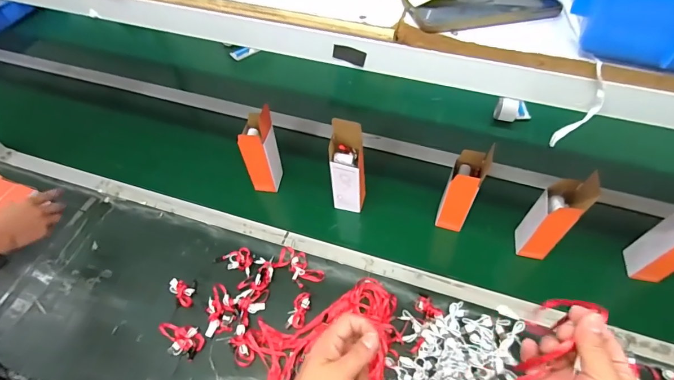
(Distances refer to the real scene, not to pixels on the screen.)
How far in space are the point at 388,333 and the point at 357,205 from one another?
0.292 m

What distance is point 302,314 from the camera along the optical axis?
772 millimetres

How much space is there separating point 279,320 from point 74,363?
39.7cm

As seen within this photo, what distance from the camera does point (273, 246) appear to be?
87.4 cm

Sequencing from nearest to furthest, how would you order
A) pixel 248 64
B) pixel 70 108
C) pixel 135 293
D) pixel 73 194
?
1. pixel 135 293
2. pixel 73 194
3. pixel 70 108
4. pixel 248 64

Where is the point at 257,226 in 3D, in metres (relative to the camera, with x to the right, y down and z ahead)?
(-0.186, 0.085, 0.907)

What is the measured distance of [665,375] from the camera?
66.2cm

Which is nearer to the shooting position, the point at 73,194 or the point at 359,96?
the point at 73,194

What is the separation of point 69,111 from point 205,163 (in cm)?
64.0

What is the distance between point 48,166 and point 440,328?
117.1 centimetres

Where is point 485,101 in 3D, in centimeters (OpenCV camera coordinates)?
(42.6, -25.4, 107.3)

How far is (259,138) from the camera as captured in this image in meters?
0.814

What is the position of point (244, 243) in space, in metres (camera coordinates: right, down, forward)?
(-0.212, 0.124, 0.888)

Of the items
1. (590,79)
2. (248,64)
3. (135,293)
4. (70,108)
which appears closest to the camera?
(590,79)

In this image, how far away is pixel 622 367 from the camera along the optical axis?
32.8 centimetres

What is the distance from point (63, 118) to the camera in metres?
1.280

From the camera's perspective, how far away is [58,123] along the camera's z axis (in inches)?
50.20

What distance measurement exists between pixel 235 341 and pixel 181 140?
3.990 feet

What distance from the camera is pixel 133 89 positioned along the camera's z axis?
1.418m

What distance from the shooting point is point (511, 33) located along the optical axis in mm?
384

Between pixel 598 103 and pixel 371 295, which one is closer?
pixel 598 103

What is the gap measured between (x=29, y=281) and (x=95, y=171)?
69.9 centimetres

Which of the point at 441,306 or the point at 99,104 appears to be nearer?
the point at 441,306
